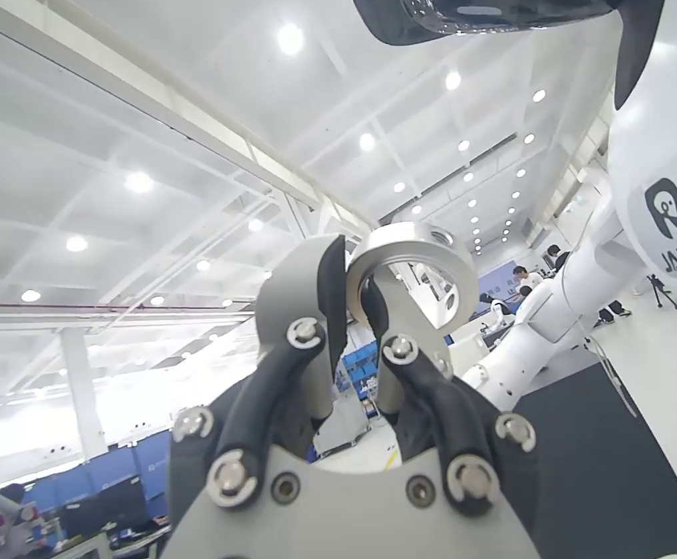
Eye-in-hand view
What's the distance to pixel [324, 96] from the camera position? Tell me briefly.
About 4.72 meters.

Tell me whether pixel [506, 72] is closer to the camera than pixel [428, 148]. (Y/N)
Y

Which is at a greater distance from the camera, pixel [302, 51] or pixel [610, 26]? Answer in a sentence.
It's pixel [610, 26].

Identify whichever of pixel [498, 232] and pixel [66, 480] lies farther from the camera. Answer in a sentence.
Pixel [498, 232] lies farther out.

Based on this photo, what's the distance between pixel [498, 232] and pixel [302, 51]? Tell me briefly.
Just about 7.18 meters.

